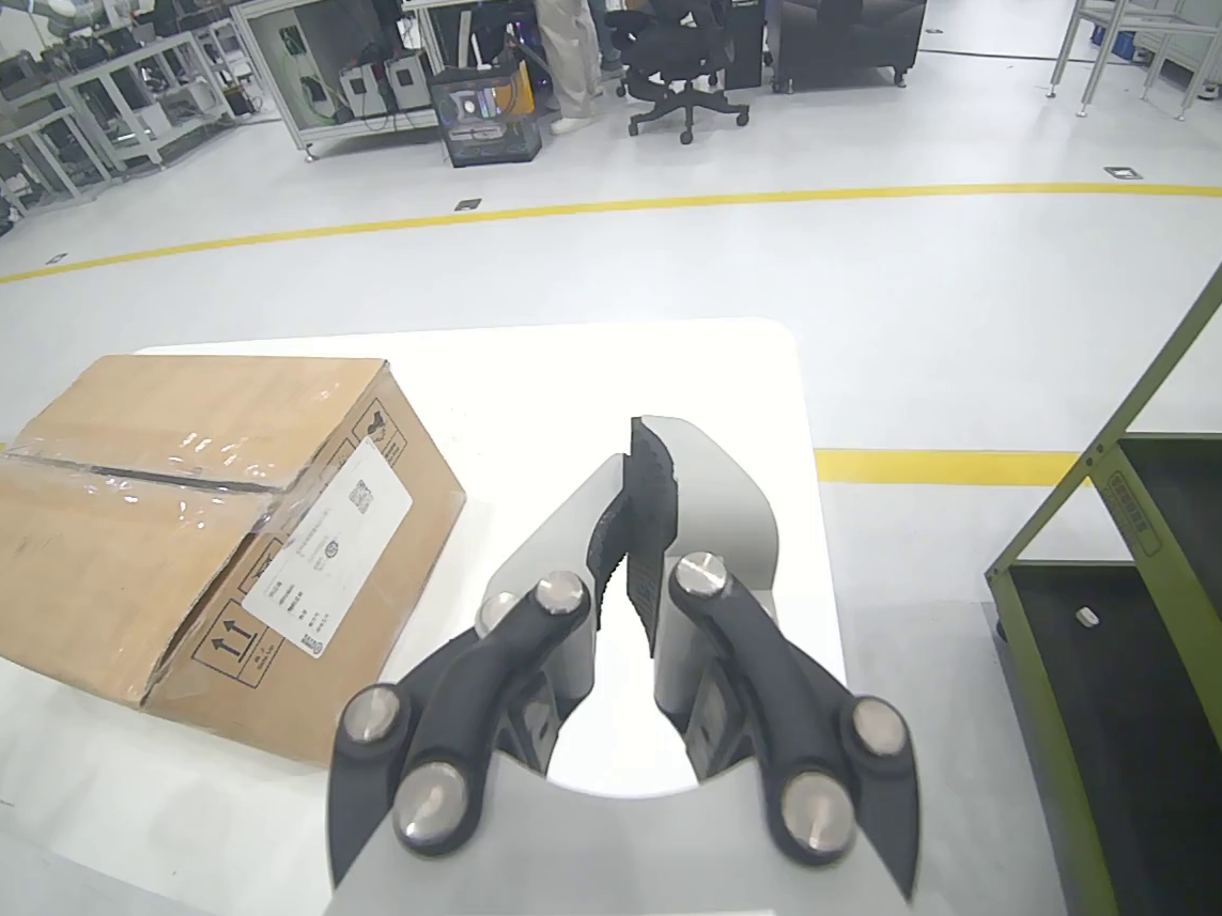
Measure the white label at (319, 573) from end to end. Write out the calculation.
Physical span ≈ 12.6 cm
Edges: (278, 633), (392, 470)
Span in the image = √((392 - 278)² + (633 - 470)²) = 199 px
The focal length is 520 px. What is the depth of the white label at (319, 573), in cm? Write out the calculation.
Distance from the camera = focal length × physical span / span in the image = 520 × 12.6 / 199 = 32.9 cm
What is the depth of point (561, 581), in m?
0.085
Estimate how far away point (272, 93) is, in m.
2.882
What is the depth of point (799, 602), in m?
0.371
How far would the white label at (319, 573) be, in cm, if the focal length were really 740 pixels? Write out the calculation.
Distance from the camera = focal length × physical span / span in the image = 740 × 12.6 / 199 = 46.9 cm
